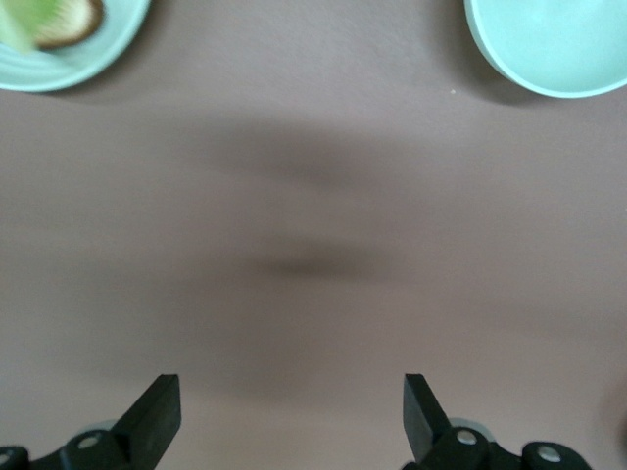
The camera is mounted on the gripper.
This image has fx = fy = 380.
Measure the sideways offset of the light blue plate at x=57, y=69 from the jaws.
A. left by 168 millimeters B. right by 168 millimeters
A.
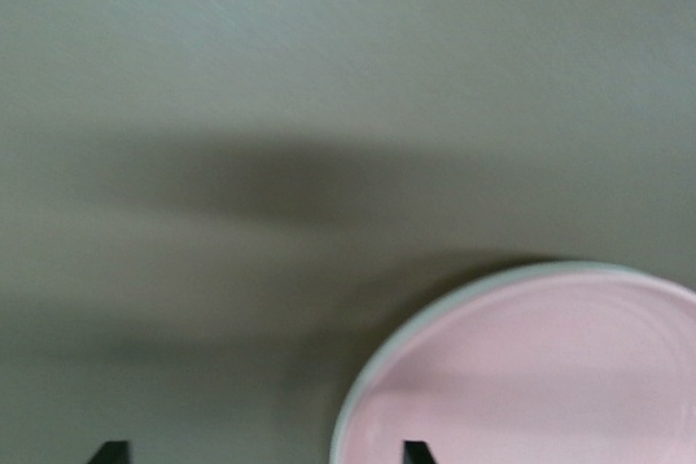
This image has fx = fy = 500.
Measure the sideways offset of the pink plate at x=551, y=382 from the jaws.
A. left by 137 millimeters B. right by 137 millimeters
B.
